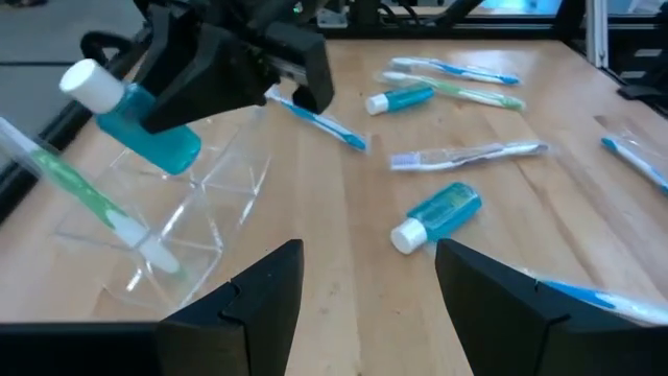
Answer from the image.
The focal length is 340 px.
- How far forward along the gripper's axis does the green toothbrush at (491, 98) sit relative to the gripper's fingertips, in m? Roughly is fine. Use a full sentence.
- Along the tool axis, the green toothbrush at (491, 98) sits beyond the tool tip by 0.36 m.
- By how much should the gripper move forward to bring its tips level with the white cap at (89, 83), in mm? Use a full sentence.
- The approach depth from the fingertips to the white cap at (89, 83) is about 99 mm.
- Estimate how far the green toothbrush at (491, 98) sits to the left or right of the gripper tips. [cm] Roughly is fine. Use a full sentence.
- The horizontal offset in the image from the tool tip to the green toothbrush at (491, 98) is 19 cm to the right.
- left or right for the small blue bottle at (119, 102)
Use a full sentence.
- The side of the gripper that the small blue bottle at (119, 102) is on is the left.
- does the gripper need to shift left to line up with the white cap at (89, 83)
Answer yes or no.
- yes
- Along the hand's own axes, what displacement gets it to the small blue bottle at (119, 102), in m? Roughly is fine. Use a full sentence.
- Move the gripper 0.14 m to the left, 0.04 m up and 0.11 m forward.
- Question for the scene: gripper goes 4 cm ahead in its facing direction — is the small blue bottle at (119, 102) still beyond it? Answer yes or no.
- yes
